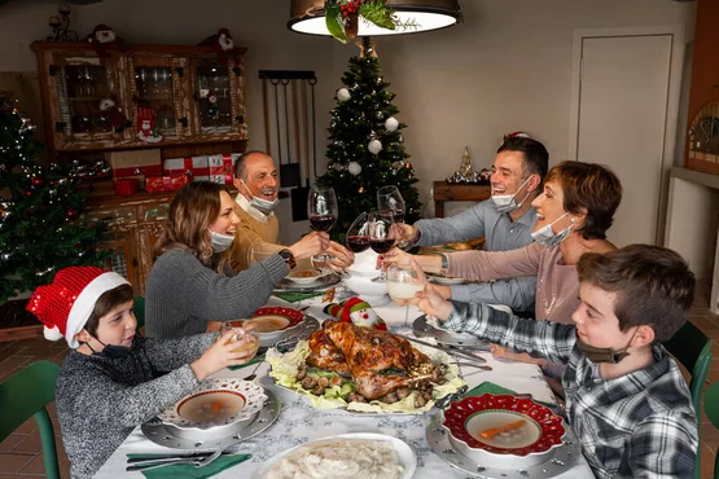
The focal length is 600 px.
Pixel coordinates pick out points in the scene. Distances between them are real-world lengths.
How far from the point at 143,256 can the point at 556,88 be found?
395 centimetres

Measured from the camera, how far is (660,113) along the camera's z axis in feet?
17.7

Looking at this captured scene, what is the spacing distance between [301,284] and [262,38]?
3.83 metres

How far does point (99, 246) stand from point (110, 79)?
49.7 inches

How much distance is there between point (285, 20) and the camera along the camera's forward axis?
5700 millimetres

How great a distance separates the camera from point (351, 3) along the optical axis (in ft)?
5.20

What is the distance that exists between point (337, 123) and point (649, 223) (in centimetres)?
312

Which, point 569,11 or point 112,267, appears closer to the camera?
point 112,267

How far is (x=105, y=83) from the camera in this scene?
4537 millimetres

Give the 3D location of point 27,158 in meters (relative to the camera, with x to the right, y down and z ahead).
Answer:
(-2.05, -0.50, 3.73)

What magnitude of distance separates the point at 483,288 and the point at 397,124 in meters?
2.76

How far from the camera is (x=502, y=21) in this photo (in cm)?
552

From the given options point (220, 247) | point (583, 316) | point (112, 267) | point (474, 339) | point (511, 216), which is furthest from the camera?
point (112, 267)

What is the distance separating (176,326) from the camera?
78.4 inches

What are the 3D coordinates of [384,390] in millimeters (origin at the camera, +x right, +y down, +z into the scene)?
(56, 344, 1362)

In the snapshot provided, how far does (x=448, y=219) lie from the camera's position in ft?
9.97

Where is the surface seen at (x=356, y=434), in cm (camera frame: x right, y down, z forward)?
(-1, 40, 123)

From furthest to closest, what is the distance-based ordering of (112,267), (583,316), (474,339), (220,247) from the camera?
(112,267) → (220,247) → (474,339) → (583,316)

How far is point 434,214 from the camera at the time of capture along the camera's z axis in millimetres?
5791

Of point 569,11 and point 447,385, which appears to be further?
point 569,11

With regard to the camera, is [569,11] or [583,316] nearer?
[583,316]

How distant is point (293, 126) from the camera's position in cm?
585

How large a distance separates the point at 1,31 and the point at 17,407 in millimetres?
3867
